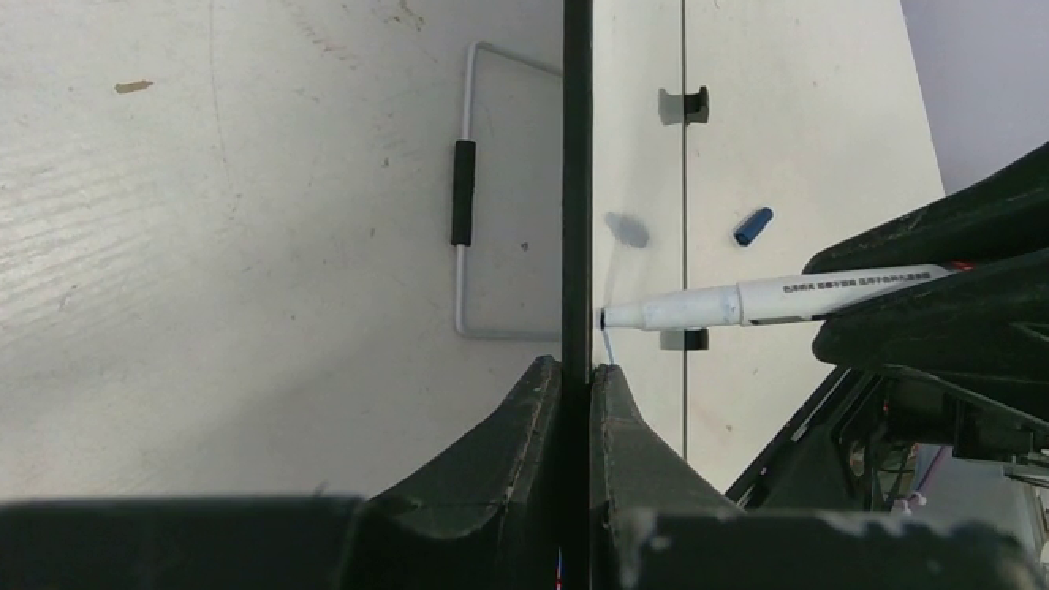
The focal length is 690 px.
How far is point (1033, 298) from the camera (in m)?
0.12
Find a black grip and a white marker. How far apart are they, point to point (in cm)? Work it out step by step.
Black grip: at (464, 155), depth ≈ 34.4 cm
White marker: at (780, 299), depth ≈ 14.5 cm
Offset across the image ≈ 12.9 cm
Depth offset = 34.4 - 14.5 = 19.9 cm
Straight-line distance = sqrt(offset across the image^2 + depth offset^2) = sqrt(12.9^2 + 19.9^2) = 23.7 cm
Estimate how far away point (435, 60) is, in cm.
33.8
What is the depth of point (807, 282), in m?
0.15
